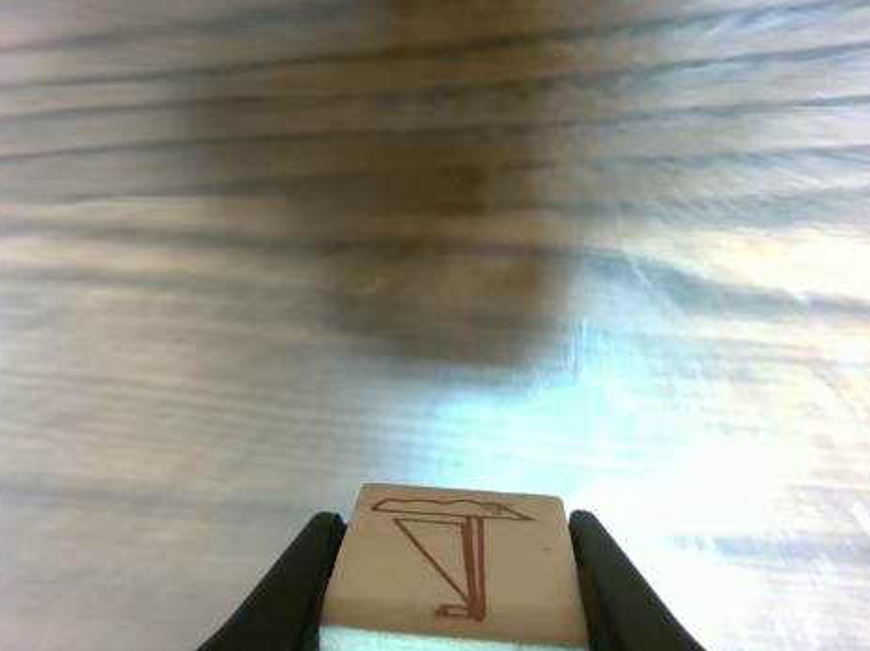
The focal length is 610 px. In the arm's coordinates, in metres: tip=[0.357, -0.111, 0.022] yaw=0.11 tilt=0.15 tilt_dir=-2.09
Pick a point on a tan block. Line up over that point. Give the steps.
Tan block: pixel (454, 592)
Spot straight below the gripper: (445, 427)
Offset right in the picture ≈ 0.005 m
Offset up in the picture ≈ 0.014 m (measured in the arm's xy plane; from this camera angle, the point appears below the landing spot)
Picture right, in the arm's axes = (cos(yaw), sin(yaw)) = (cos(0.11), sin(0.11)) = (0.994, 0.110)
Picture up, in the arm's axes = (-sin(yaw), cos(yaw)) = (-0.110, 0.994)
Move = offset right × picture right + offset up × picture up = 0.005 × (0.994, 0.110) + 0.014 × (-0.110, 0.994) = (0.003, 0.014) m
Goal = tip + move = (0.357, -0.111) + (0.003, 0.014) = (0.360, -0.097) m
Length of the move = √(0.003² + 0.014²) = 0.014 m
Lined up to begin with (within 0.02 m)? 0.014 < 0.02, so yes
